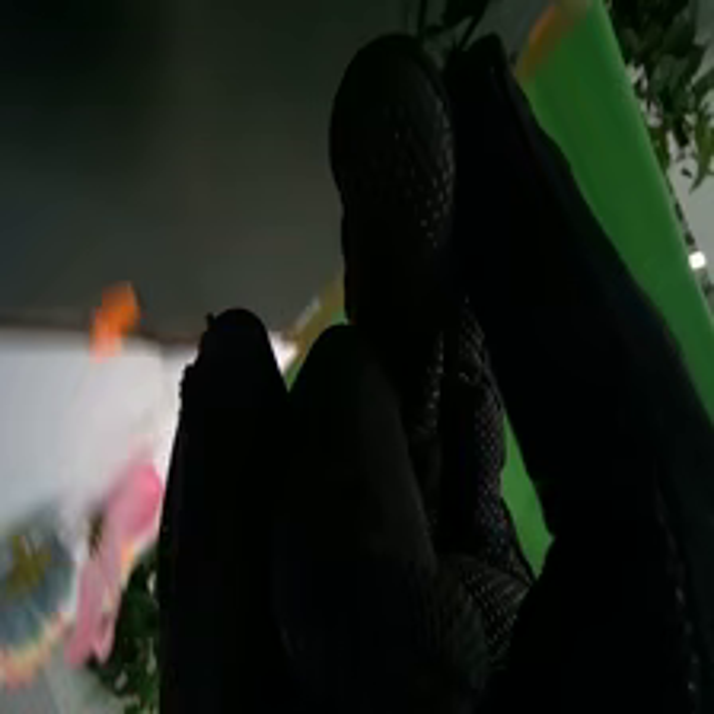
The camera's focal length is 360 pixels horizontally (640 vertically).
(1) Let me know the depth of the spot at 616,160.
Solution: The spot at 616,160 sits about 1.206 m away.
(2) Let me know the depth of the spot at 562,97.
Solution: The spot at 562,97 sits about 1.224 m away.
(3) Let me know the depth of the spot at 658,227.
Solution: The spot at 658,227 sits about 1.206 m away.
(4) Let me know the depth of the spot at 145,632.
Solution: The spot at 145,632 sits about 2.610 m away.
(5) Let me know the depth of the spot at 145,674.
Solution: The spot at 145,674 sits about 2.573 m away.
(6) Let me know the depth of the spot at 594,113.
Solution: The spot at 594,113 sits about 1.204 m away.
